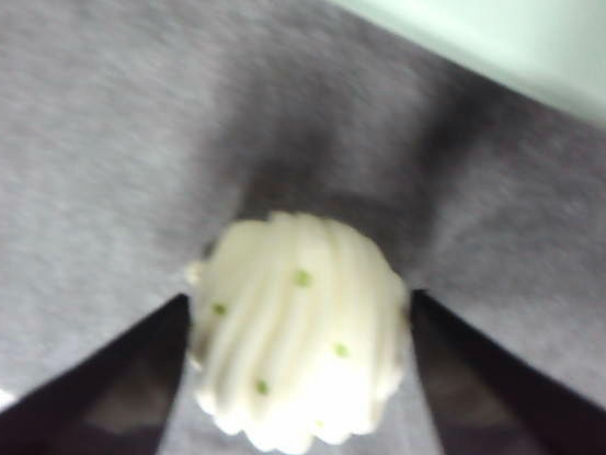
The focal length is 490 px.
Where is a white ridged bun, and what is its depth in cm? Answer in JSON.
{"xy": [299, 343], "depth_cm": 9.7}
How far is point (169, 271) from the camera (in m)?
0.134
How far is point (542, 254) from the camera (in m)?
0.120
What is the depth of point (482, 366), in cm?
8.4
